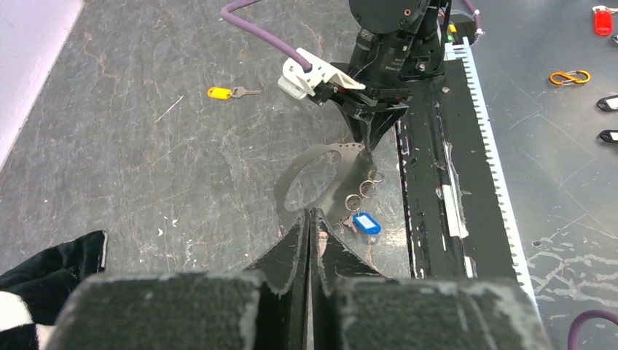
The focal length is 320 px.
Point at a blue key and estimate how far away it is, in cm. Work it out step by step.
Position in the image: (366, 222)
Endpoints: (358, 214), (377, 233)
Size in the image = sqrt((377 - 358)**2 + (233 - 214)**2) = 27 px
True size ~ 3.4 cm
Depth = focal length * true size / size in the image = 320 * 3.4 / 27 = 40.3 cm
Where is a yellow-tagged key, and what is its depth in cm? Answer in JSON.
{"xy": [217, 92], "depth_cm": 55.9}
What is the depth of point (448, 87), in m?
0.482
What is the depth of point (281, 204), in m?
0.448
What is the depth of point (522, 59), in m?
0.486
